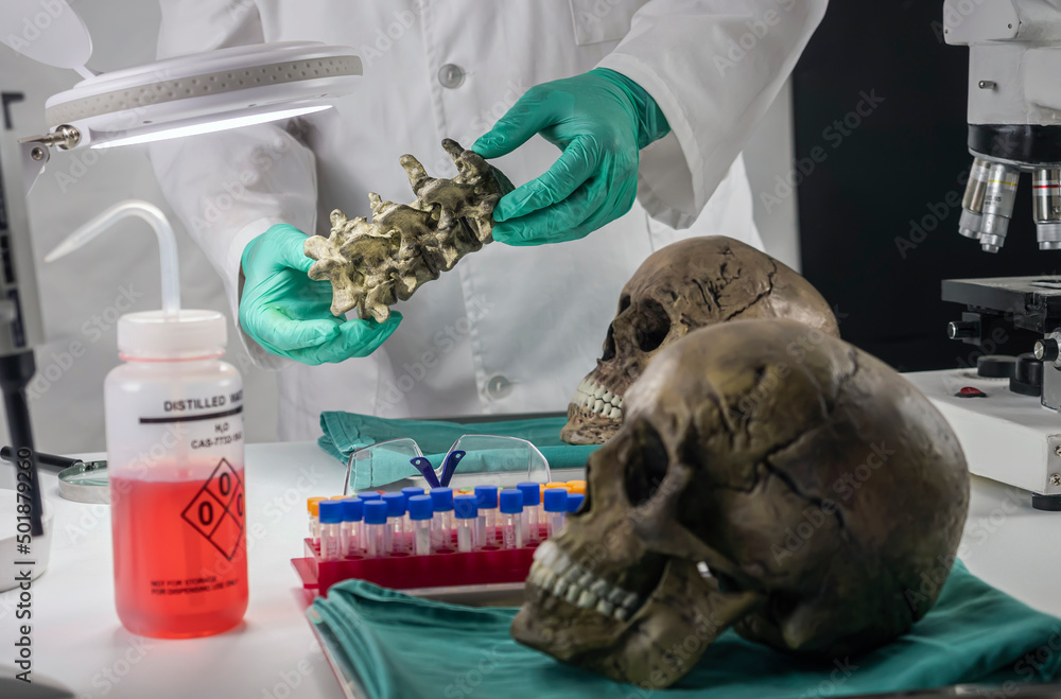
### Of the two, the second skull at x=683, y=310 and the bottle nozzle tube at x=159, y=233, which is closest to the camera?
The bottle nozzle tube.

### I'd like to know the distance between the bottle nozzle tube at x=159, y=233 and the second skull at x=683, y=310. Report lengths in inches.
About 17.1 in.

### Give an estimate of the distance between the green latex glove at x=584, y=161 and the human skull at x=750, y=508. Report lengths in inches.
About 16.9 in.

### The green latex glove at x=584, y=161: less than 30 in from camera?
No.

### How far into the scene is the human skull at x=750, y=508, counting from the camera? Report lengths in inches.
About 29.2 in.

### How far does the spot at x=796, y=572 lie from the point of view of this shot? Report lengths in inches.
About 29.1 in.

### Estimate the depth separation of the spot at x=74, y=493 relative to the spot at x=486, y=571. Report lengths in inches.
About 8.8 in.

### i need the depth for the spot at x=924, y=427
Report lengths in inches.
About 29.9 in.

